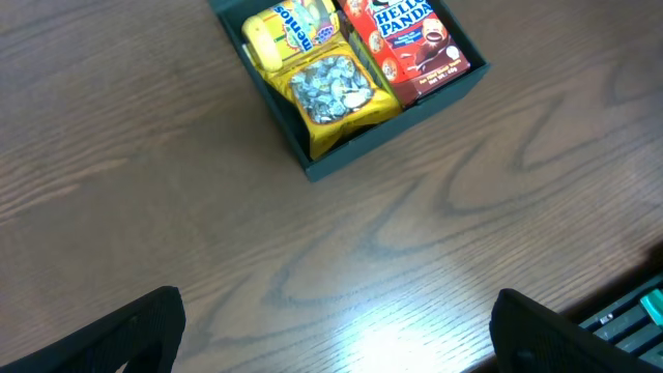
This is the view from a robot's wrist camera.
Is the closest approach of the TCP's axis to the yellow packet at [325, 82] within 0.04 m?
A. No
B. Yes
B
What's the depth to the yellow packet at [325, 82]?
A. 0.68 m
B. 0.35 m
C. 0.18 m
B
